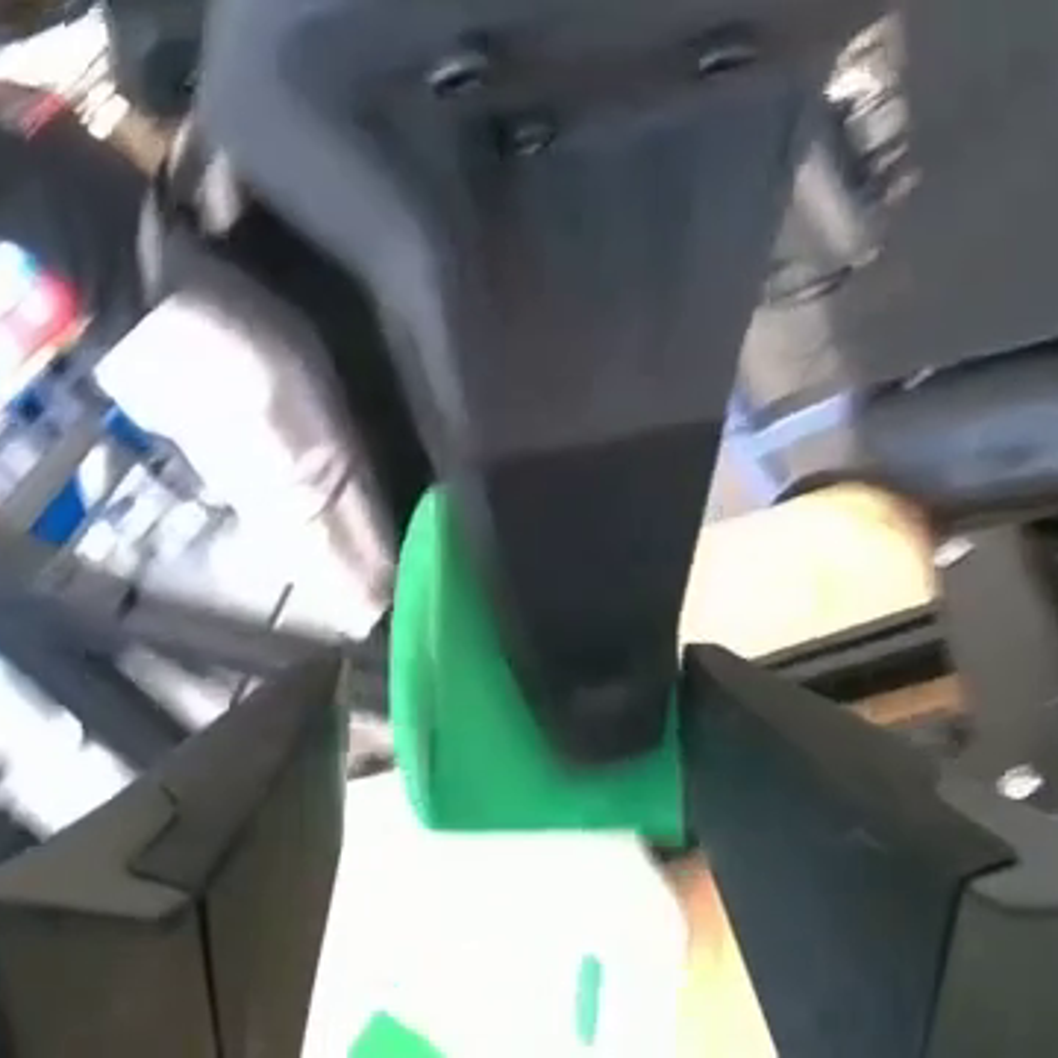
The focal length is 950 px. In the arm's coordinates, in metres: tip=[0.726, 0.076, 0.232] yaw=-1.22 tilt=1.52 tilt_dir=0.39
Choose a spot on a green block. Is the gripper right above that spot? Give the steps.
Green block: pixel (456, 721)
Spot straight below the gripper: (537, 688)
Gap right in the picture ≈ -0.010 m
Gap up in the picture ≈ 0.001 m
Picture right, in the arm's axes = (cos(yaw), sin(yaw)) = (cos(-1.22), sin(-1.22)) = (0.344, -0.939)
Picture up, in the arm's axes = (-sin(yaw), cos(yaw)) = (0.939, 0.344)
Move = gap right × picture right + gap up × picture up = -0.010 × (0.344, -0.939) + 0.001 × (0.939, 0.344) = (-0.003, 0.010) m
Target = tip + move = (0.726, 0.076) + (-0.003, 0.010) = (0.723, 0.086) m
Length of the move = √((-0.003)² + 0.010²) = 0.010 m
Lined up (within 0.02 m)? 0.010 < 0.02, so yes
